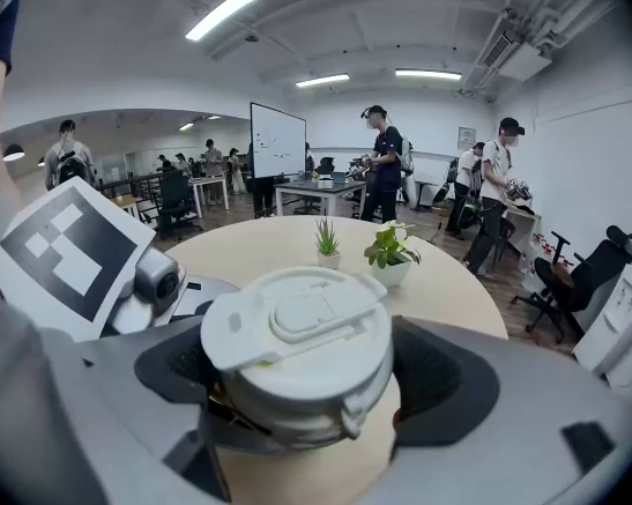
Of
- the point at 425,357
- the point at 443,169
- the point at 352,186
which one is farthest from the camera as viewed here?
the point at 443,169

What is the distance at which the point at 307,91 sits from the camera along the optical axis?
3508 mm

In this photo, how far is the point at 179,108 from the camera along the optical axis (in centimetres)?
190.8

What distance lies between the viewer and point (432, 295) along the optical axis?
1.183ft

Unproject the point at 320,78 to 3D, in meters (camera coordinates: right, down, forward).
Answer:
(0.152, -3.616, 2.619)

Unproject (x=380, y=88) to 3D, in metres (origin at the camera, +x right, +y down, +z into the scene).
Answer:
(1.618, -3.835, 2.992)

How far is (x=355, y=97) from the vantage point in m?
3.284

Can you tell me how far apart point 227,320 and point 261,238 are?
561mm

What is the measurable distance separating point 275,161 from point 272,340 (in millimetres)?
2359

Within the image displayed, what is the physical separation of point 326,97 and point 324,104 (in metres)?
0.198

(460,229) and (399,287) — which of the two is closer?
(399,287)

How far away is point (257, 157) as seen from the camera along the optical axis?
176.5cm

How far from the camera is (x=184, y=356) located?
5.5 centimetres

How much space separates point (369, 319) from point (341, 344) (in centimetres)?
1.8

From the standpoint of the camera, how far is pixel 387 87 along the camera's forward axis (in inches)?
114.51

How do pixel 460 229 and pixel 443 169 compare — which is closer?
pixel 460 229

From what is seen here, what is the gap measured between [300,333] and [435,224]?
3.769 m

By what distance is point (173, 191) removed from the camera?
2.097 m

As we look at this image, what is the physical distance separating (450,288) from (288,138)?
2.491 m

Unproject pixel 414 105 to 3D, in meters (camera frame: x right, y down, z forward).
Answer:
(2.354, -3.320, 2.948)

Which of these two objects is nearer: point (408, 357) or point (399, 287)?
point (408, 357)

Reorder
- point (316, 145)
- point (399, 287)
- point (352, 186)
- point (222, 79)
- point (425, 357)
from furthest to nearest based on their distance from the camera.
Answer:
point (316, 145) > point (222, 79) > point (352, 186) > point (399, 287) > point (425, 357)

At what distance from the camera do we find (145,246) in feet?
0.235
